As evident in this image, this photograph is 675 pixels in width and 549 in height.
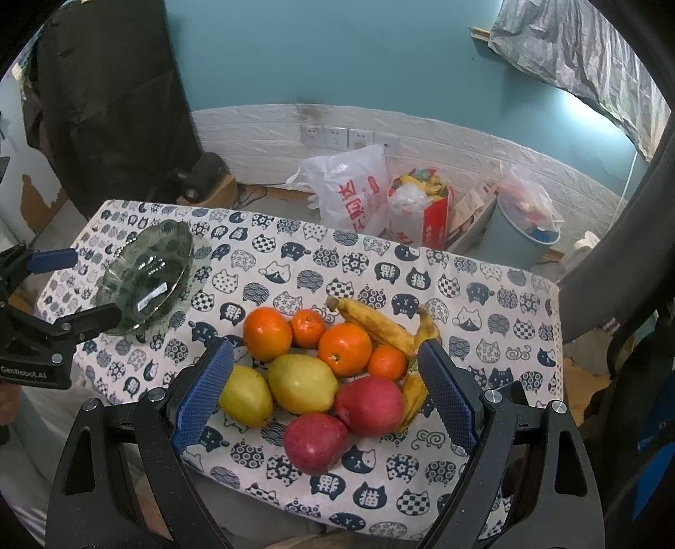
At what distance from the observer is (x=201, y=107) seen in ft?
2.63

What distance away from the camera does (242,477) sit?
214mm

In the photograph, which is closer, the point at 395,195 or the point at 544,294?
the point at 544,294

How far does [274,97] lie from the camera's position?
72.6 centimetres

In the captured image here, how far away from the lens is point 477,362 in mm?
302

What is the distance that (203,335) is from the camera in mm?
331

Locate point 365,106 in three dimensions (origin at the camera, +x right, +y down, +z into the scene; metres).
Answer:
(0.120, -0.513, 0.674)

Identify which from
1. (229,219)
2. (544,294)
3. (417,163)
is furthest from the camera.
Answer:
(417,163)

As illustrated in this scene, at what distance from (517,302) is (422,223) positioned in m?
0.38

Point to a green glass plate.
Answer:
[126,270]

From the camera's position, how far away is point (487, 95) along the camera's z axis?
1.640 feet

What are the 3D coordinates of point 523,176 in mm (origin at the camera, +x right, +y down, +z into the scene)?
(556, -273, 540)

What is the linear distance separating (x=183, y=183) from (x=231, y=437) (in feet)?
3.13

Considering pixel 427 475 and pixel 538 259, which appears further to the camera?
pixel 538 259

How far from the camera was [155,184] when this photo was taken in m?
0.81

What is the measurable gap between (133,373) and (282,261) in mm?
306

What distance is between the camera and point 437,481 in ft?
0.70

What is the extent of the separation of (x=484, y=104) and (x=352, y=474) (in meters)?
0.88
